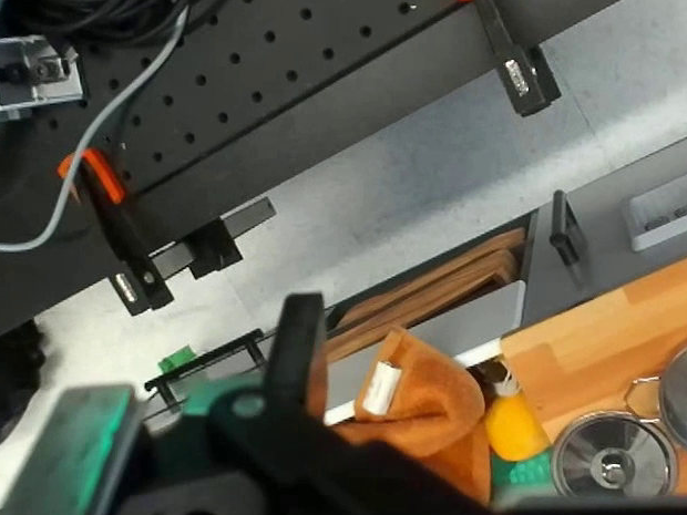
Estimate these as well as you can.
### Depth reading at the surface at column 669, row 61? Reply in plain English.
The camera sees the surface at column 669, row 61 at a depth of 109.2 centimeters.

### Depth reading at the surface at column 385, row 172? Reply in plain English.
The camera sees the surface at column 385, row 172 at a depth of 124.8 centimeters.

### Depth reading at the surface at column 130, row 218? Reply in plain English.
The camera sees the surface at column 130, row 218 at a depth of 53.2 centimeters.

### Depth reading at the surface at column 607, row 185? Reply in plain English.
The camera sees the surface at column 607, row 185 at a depth of 102.3 centimeters.

